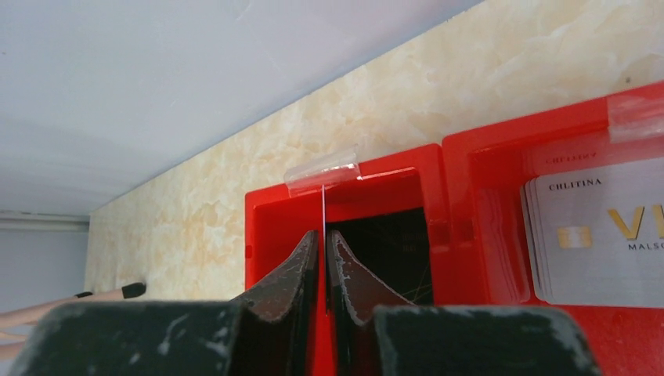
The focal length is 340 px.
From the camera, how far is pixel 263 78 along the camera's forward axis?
28.0 centimetres

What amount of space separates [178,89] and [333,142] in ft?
0.472

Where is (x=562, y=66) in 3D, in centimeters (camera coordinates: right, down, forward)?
(11.7, -6.3, 17.0)

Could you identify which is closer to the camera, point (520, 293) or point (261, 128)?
point (520, 293)

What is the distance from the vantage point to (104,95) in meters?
0.291

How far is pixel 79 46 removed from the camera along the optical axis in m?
0.230

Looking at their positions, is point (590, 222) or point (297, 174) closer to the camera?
point (590, 222)

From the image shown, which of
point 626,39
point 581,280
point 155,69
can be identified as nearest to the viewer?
point 581,280

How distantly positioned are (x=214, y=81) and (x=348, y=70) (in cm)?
11.1

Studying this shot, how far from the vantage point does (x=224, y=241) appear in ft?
1.146

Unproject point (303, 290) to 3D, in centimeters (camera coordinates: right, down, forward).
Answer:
(-0.7, 2.5, 8.3)

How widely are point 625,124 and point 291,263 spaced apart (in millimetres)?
100

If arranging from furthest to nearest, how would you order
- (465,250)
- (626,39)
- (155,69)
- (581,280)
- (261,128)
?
(261,128)
(155,69)
(626,39)
(581,280)
(465,250)

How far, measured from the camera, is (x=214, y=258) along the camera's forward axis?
1.173ft

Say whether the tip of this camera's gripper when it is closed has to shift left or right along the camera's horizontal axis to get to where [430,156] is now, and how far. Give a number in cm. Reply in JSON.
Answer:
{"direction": "right", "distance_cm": 4.1}

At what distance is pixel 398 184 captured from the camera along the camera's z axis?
0.147m

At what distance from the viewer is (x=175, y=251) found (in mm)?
417

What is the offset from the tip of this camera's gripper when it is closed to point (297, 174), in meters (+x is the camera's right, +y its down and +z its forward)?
(-0.013, -0.028, 0.018)

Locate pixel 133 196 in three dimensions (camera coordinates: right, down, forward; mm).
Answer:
(-314, 9, 531)

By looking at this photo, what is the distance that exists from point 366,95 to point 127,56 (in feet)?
0.578

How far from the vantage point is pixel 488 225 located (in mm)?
117

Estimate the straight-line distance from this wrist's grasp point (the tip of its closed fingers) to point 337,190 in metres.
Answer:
0.025

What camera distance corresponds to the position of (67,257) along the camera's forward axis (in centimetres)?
68.4

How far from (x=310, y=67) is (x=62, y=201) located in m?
0.573

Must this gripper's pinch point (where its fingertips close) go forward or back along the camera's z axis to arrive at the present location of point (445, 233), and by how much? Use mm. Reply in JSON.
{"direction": "back", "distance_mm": 31}

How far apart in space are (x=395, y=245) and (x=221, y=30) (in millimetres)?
180

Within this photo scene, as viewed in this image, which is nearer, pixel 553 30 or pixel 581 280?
pixel 581 280
